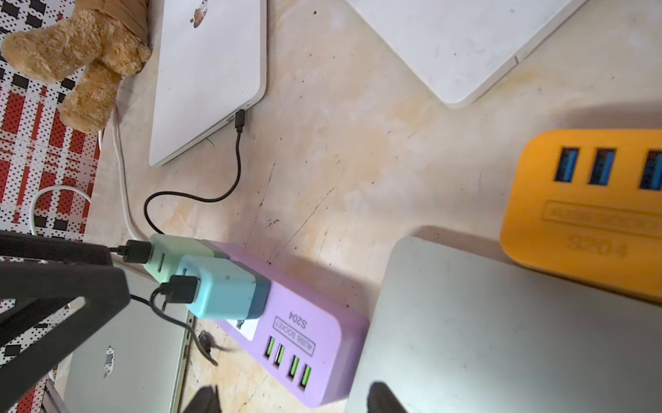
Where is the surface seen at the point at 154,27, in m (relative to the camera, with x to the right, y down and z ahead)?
(-0.294, -0.276, 0.516)

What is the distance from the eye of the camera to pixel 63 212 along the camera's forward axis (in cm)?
57.0

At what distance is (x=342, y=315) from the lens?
17.9cm

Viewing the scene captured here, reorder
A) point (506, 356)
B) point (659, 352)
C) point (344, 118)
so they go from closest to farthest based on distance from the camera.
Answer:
point (659, 352)
point (506, 356)
point (344, 118)

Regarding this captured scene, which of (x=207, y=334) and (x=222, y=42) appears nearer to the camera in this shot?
(x=207, y=334)

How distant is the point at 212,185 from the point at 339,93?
0.160 meters

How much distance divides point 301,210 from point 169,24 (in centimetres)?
37.7

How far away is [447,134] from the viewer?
0.192 metres

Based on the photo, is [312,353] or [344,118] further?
[344,118]

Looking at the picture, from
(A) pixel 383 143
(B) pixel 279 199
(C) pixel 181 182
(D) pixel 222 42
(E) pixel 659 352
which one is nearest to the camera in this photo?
(E) pixel 659 352

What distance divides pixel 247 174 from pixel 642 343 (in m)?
0.257

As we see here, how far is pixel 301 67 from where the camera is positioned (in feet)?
0.901

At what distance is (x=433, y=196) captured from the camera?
0.188 m

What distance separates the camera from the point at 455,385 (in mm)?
148

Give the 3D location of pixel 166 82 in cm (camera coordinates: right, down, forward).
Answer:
(-21.8, -15.3, 40.9)

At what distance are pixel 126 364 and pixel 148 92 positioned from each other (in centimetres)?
37.3

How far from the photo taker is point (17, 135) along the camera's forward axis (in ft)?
1.707

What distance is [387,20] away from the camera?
0.217 metres

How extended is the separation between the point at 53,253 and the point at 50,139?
23.64 inches

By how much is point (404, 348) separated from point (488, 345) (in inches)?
1.47

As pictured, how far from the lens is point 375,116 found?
22.2 cm

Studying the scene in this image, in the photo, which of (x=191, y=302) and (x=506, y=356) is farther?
(x=191, y=302)

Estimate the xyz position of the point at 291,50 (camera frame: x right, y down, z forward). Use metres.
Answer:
(-0.036, -0.126, 0.288)
